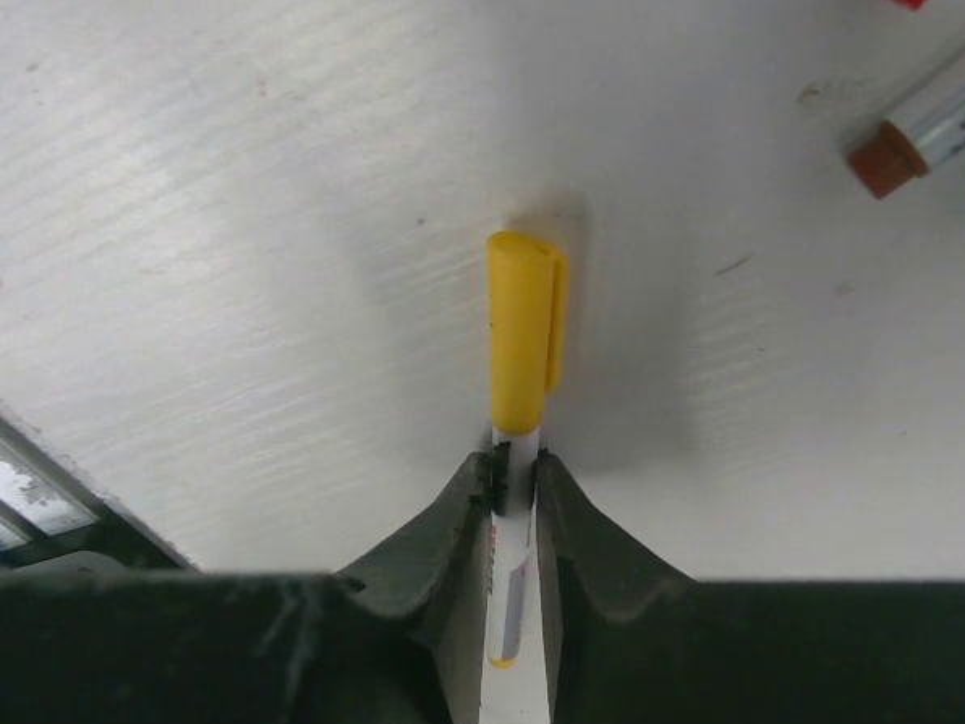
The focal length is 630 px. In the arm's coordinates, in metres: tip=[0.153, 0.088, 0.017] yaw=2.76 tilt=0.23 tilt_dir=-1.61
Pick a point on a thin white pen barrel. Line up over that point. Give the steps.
Thin white pen barrel: pixel (512, 514)
Where the gripper would land: (514, 464)
Error right in the picture ≈ 0.000 m
Error up in the picture ≈ -0.010 m
Picture right, in the arm's axes = (cos(yaw), sin(yaw)) = (cos(2.76), sin(2.76)) = (-0.928, 0.372)
Picture up, in the arm's axes = (-sin(yaw), cos(yaw)) = (-0.372, -0.928)
Move = error right * picture right + error up * picture up = 0.000 * (-0.928, 0.372) + (-0.010) * (-0.372, -0.928) = (0.004, 0.009) m
New position = tip + move = (0.153, 0.088) + (0.004, 0.009) = (0.157, 0.097) m
Length of the move = sqrt(0.004^2 + 0.009^2) = 0.010 m
Lined up already (within 0.02 m)? 0.010 < 0.02, so yes
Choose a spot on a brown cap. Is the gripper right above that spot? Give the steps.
Brown cap: pixel (879, 162)
Where the gripper would land: (514, 464)
Error right in the picture ≈ 0.056 m
Error up in the picture ≈ 0.074 m
Picture right, in the arm's axes = (cos(yaw), sin(yaw)) = (cos(2.76), sin(2.76)) = (-0.928, 0.372)
Picture up, in the arm's axes = (-sin(yaw), cos(yaw)) = (-0.372, -0.928)
Move = error right * picture right + error up * picture up = 0.056 * (-0.928, 0.372) + 0.074 * (-0.372, -0.928) = (-0.079, -0.048) m
New position = tip + move = (0.153, 0.088) + (-0.079, -0.048) = (0.074, 0.040) m
Length of the move = sqrt((-0.079)^2 + (-0.048)^2) = 0.092 m
Lined up (within 0.02 m)? 0.092 >= 0.02, so no
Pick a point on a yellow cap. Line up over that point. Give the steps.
Yellow cap: pixel (527, 264)
Where the gripper would land: (514, 464)
Error right in the picture ≈ 0.003 m
Error up in the picture ≈ 0.055 m
Picture right, in the arm's axes = (cos(yaw), sin(yaw)) = (cos(2.76), sin(2.76)) = (-0.928, 0.372)
Picture up, in the arm's axes = (-sin(yaw), cos(yaw)) = (-0.372, -0.928)
Move = error right * picture right + error up * picture up = 0.003 * (-0.928, 0.372) + 0.055 * (-0.372, -0.928) = (-0.023, -0.050) m
New position = tip + move = (0.153, 0.088) + (-0.023, -0.050) = (0.130, 0.038) m
Length of the move = sqrt((-0.023)^2 + (-0.050)^2) = 0.055 m
Lined up already (within 0.02 m)? 0.055 >= 0.02, so no
